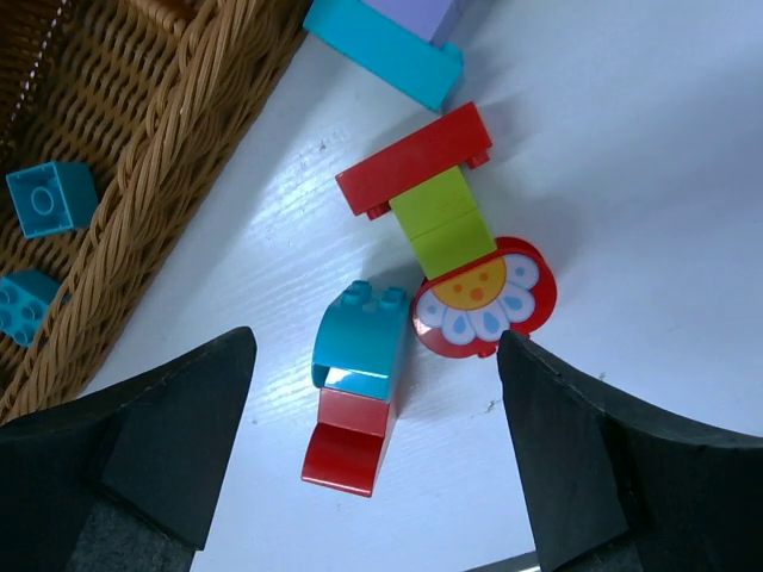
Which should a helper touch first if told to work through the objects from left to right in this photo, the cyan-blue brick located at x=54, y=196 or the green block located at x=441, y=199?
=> the cyan-blue brick
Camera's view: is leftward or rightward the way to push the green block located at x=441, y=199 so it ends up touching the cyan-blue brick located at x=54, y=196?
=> leftward
